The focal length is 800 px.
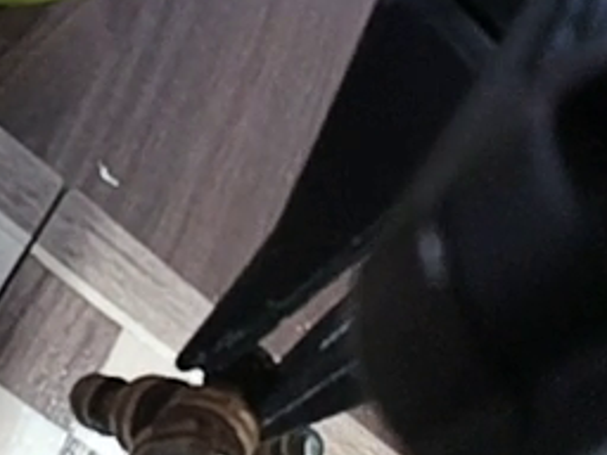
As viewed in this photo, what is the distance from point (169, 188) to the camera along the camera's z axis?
9.73 inches

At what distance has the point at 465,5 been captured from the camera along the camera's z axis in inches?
3.57

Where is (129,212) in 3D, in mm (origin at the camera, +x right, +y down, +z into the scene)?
(-51, -4, 232)

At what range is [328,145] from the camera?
0.343 feet

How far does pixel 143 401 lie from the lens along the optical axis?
0.399 feet

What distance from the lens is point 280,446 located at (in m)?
0.177

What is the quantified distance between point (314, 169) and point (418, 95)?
19 mm

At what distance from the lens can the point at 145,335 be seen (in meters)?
0.188

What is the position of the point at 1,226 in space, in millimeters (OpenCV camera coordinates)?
(-67, 0, 169)

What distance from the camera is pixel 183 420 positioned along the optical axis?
0.114 meters

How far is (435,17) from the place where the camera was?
91mm

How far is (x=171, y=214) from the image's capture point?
0.800 feet

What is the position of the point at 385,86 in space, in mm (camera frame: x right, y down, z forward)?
(10, -17, 97)
